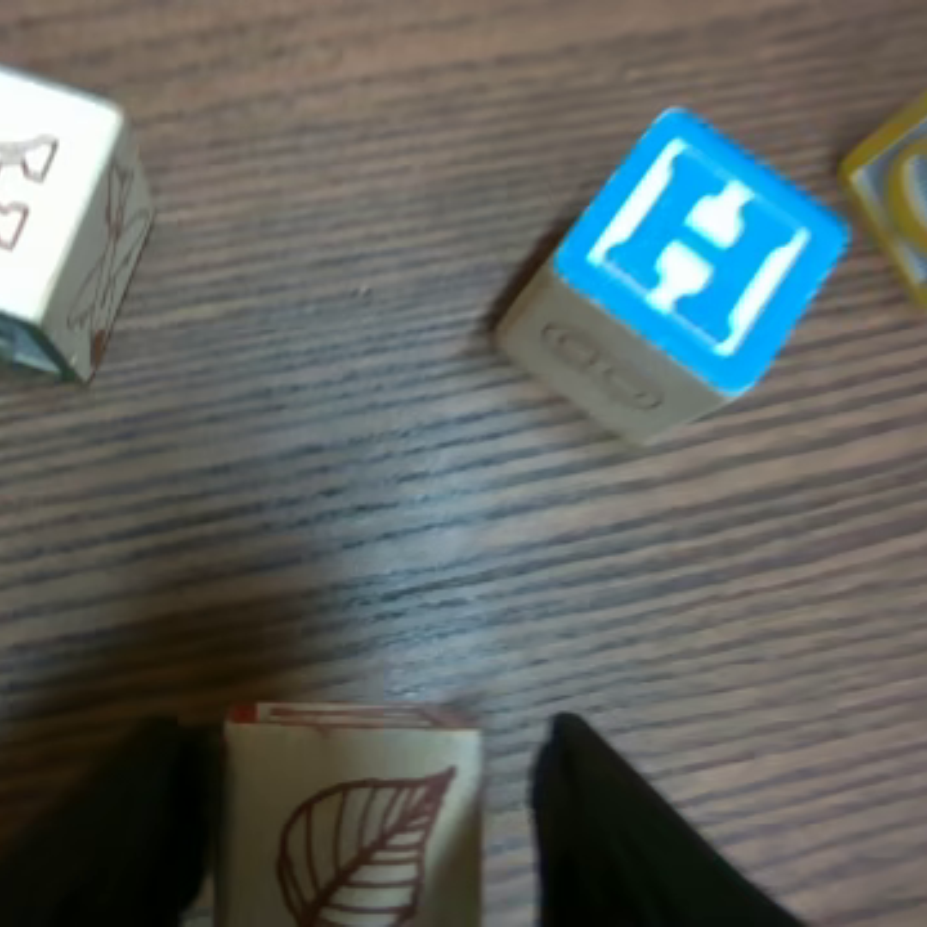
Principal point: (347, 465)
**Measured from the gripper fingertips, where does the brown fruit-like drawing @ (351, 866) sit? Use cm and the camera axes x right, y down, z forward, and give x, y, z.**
(0.2, 1.0, -0.5)

